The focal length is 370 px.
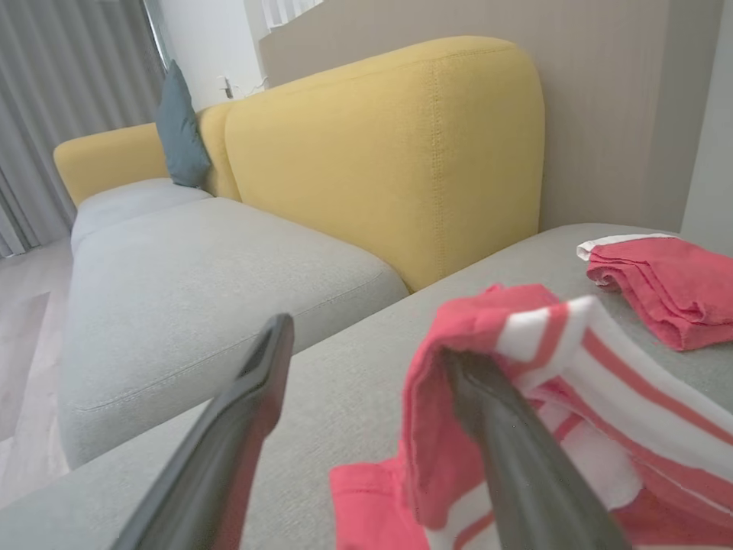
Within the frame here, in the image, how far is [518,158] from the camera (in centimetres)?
66.9

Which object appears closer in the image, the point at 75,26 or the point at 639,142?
the point at 639,142

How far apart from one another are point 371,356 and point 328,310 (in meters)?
0.225

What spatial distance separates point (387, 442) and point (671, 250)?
36.4 cm

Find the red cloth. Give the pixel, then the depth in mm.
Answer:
[699,287], 323 mm

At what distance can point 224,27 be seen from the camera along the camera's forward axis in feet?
5.819

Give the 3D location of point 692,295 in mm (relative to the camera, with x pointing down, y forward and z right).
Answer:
(18, 319, 285)

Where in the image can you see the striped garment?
(562, 396)

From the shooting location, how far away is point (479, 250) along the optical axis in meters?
0.679

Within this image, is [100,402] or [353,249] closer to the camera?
[100,402]

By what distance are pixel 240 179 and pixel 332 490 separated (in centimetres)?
134.9

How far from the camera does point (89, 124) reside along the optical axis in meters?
2.820

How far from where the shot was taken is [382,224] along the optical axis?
0.731 meters

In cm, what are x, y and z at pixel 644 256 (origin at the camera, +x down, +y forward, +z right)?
(-1.8, 36.2, 27.3)

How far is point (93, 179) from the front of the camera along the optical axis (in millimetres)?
2252

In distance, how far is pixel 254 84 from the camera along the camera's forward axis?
5.715ft

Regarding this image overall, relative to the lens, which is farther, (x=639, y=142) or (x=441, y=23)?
(x=441, y=23)

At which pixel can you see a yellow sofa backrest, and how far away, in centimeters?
(393,153), 64.0 centimeters

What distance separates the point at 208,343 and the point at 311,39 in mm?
1177

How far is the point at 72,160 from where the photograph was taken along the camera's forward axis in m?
2.181
